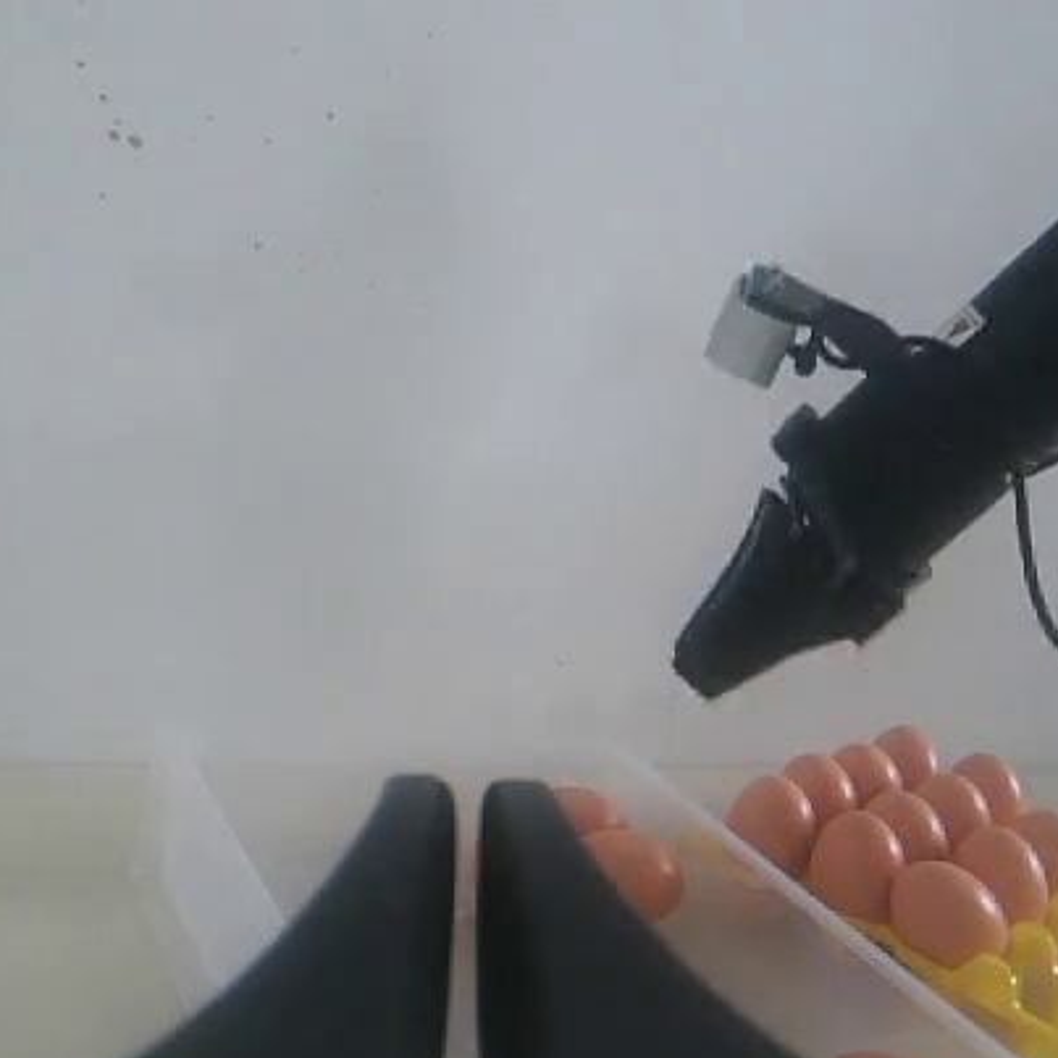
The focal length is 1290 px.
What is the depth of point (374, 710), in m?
0.704
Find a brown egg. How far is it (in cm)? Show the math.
Location: (943, 907)
Endpoints: (927, 954), (972, 874)
Apparent size = √((972 - 927)² + (954 - 874)²) = 92 px
Actual size ≈ 4.2 cm
Depth = focal length · actual size / apparent size = 1290 · 4.2 / 92 = 58.9 cm
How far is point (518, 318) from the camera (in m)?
0.649
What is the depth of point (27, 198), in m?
0.570
